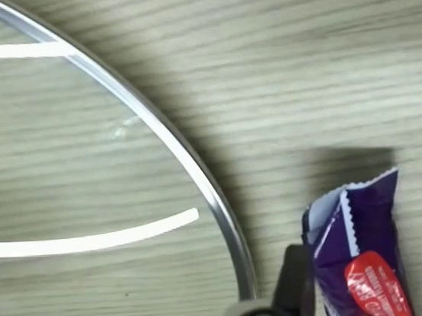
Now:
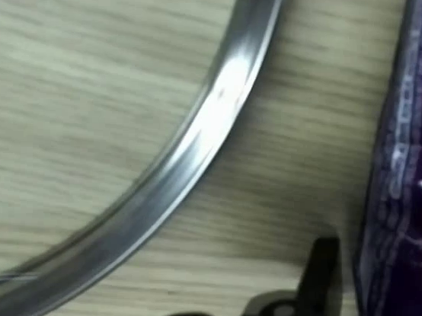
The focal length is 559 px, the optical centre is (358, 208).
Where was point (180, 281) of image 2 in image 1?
out of view
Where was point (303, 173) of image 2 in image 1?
out of view
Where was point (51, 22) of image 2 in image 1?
[152, 311]
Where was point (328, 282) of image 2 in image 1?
on the gripper
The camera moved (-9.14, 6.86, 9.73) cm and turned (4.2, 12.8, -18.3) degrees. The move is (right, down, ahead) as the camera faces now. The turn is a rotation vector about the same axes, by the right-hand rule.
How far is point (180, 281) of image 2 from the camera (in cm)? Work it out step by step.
In image 1: out of view, so can't triangulate
Depth ~ 16.8 cm
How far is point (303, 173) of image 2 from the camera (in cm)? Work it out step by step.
In image 1: out of view, so can't triangulate
Depth ~ 15.5 cm
